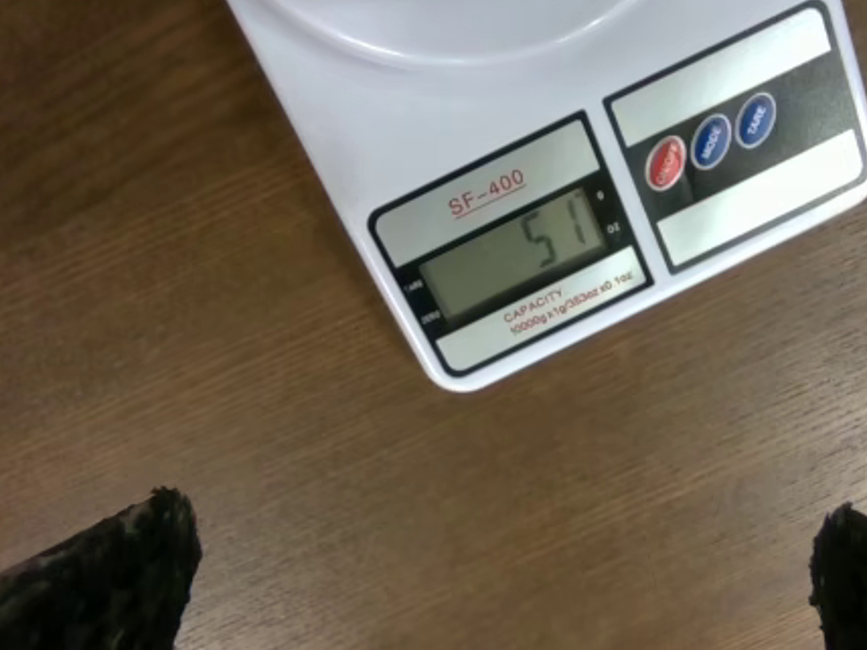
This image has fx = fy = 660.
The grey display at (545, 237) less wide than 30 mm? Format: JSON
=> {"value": true}
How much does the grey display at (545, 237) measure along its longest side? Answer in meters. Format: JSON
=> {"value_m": 0.051}
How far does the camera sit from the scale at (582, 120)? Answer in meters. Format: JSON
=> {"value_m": 0.182}
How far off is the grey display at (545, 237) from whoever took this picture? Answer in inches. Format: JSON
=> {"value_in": 7.5}
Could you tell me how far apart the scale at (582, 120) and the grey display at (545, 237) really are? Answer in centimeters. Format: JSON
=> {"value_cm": 3.4}
